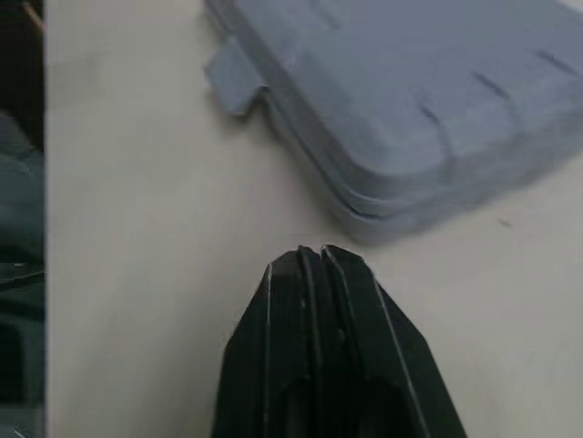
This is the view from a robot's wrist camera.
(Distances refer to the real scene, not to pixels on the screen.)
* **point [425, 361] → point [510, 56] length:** 11.1cm
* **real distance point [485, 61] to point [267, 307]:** 11.0cm
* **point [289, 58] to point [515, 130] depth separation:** 2.3cm
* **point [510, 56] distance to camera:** 11.9cm
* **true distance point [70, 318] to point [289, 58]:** 12.0cm
